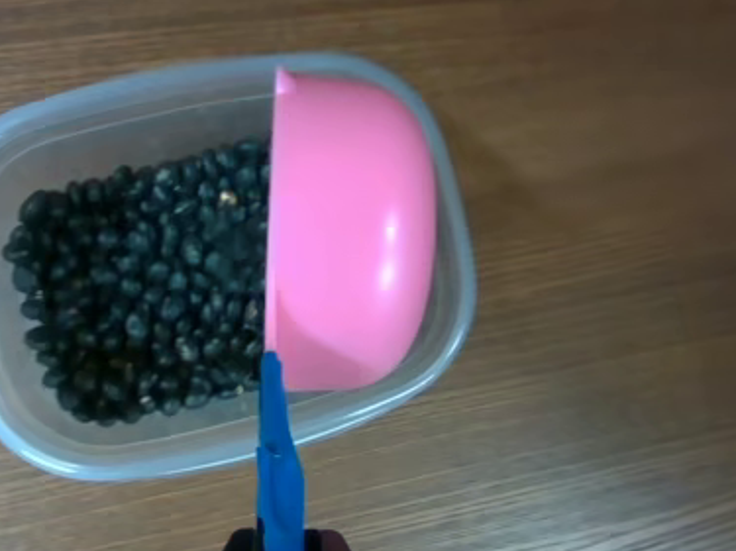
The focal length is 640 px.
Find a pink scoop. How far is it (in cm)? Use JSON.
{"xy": [350, 240], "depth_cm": 11.7}
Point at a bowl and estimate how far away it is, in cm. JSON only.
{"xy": [146, 116], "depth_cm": 19.9}
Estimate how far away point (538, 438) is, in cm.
29.2
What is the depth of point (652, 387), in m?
0.303
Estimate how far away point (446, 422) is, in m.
0.285
